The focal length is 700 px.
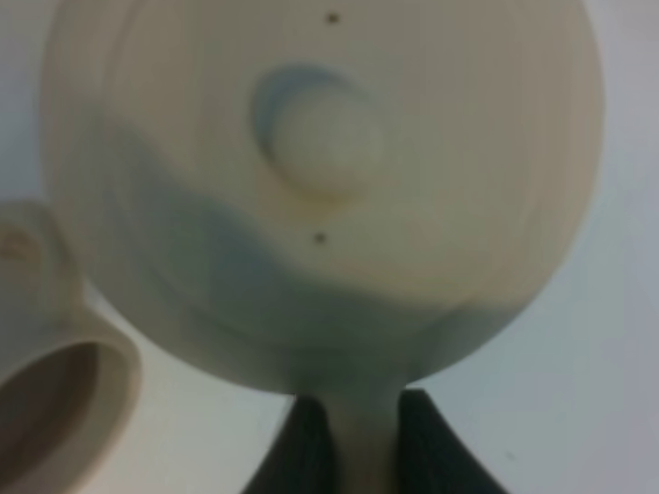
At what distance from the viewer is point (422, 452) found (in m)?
0.093

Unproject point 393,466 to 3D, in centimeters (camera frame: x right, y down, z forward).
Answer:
(1.0, 3.4, 10.9)

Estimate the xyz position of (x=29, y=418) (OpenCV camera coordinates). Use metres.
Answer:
(-0.074, 0.042, 0.173)

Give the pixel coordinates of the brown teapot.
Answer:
(448,106)

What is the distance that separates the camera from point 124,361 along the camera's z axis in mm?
181

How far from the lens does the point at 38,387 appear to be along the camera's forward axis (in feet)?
0.568

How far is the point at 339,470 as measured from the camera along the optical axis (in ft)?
0.348

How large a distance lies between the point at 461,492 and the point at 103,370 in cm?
12.2

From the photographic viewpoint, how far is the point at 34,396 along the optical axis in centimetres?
17.3

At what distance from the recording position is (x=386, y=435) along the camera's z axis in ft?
0.357

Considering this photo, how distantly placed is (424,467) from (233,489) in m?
0.146

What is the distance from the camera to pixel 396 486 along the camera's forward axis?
0.107m

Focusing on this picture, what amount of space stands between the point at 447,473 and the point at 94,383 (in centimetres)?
12.0

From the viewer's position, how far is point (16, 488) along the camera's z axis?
0.167 meters

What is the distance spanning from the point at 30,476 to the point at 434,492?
4.86 inches
